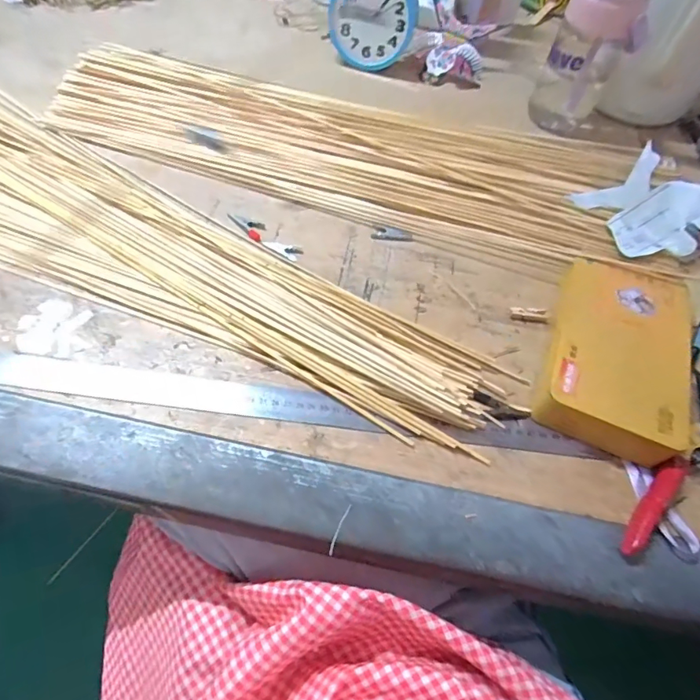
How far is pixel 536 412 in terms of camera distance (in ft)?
1.332

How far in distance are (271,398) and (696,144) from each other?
2.192ft

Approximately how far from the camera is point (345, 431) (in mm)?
381

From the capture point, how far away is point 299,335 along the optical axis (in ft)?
1.339

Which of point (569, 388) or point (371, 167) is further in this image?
point (371, 167)

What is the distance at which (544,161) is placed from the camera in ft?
1.814

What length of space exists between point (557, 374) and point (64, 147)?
556mm

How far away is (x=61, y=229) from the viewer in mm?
455

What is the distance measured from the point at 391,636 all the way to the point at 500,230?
1.309ft

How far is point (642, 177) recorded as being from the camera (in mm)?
545

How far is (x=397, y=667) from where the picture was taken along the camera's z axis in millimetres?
344

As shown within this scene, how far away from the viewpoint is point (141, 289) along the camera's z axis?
427 mm

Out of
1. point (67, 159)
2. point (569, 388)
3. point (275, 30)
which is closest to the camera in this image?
point (569, 388)

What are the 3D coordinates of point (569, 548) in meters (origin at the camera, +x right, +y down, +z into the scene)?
(0.156, 0.141, 0.348)

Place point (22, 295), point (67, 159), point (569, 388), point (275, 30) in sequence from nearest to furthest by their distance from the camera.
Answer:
point (569, 388) < point (22, 295) < point (67, 159) < point (275, 30)

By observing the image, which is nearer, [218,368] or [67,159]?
[218,368]

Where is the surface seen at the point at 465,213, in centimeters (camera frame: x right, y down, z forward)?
(12.5, -14.9, 52.4)

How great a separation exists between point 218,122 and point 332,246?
21.1 centimetres

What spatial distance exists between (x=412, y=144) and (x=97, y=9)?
1.833 ft

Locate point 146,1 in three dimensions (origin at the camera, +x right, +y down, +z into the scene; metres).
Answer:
(-0.321, -0.551, 0.739)

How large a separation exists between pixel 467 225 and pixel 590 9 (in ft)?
0.937

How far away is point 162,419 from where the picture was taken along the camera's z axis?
14.50 inches
